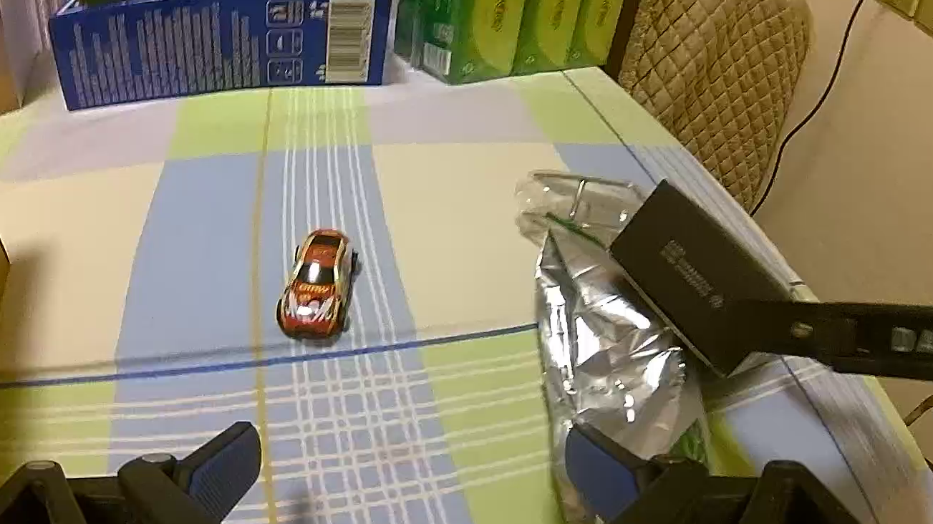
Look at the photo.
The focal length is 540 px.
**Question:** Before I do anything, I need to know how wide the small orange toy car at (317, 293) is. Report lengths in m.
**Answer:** 0.032 m.

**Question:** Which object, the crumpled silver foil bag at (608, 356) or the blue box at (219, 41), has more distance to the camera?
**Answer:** The blue box.

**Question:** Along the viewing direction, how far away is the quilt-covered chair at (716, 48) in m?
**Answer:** 0.612 m.

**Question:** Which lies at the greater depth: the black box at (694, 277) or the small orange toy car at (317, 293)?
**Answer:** The small orange toy car.

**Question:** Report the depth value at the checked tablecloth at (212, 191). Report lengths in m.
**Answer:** 0.313 m.

